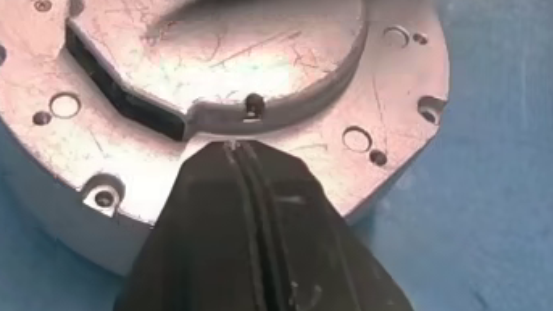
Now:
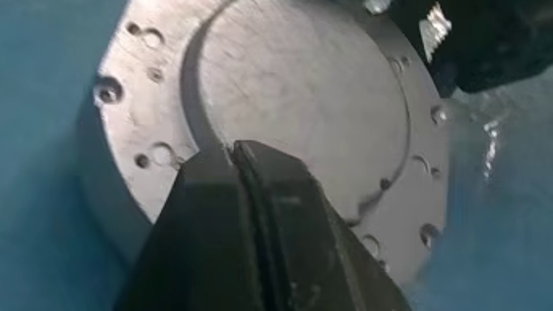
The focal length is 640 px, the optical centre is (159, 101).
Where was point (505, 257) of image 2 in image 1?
hidden
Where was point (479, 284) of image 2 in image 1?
hidden
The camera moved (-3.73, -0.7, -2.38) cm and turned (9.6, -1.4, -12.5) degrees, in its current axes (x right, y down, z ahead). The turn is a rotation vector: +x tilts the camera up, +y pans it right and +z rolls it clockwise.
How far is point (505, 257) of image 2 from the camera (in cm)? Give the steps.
Same point in image 1: hidden, so can't triangulate
Depth ≈ 21.2 cm
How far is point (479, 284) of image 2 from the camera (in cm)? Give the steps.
Same point in image 1: hidden, so can't triangulate
Depth ≈ 20.0 cm
